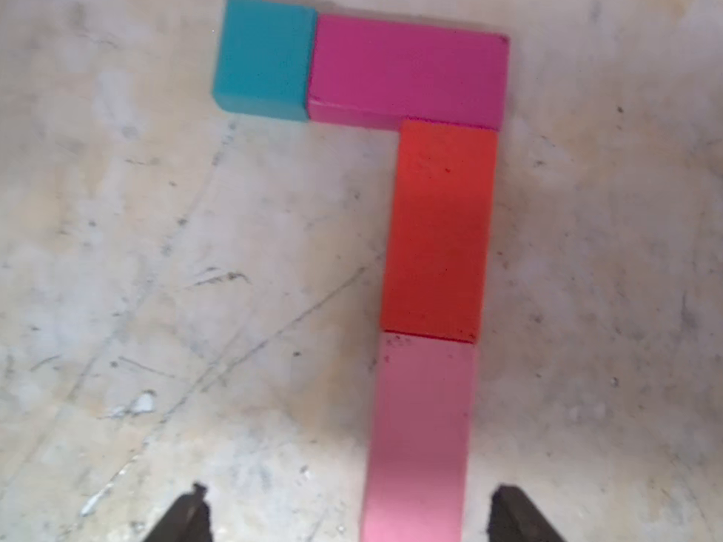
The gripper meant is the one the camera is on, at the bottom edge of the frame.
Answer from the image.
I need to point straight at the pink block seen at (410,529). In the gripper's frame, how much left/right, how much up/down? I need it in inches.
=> It's 0.7 inches to the right and 1.6 inches down.
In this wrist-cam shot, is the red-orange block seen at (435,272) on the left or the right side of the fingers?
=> I'd say right.
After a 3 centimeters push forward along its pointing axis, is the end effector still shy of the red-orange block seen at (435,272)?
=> yes
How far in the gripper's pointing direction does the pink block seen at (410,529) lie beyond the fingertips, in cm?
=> Something like 3.2 centimeters.
